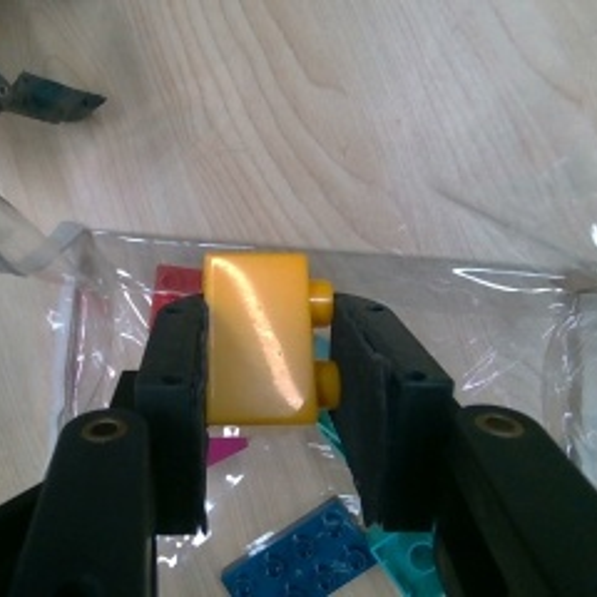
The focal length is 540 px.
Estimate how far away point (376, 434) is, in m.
0.079
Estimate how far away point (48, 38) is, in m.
0.278
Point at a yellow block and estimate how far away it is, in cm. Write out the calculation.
Pixel: (264, 307)
Edge pixels: (269, 253), (272, 425)
Size in the image = √((272 − 269)² + (425 − 253)²) = 172 px
True size ≈ 3.2 cm
Distance = focal length × true size ÷ size in the image = 540 × 3.2 ÷ 172 = 10.0 cm
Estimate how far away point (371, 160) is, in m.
0.256
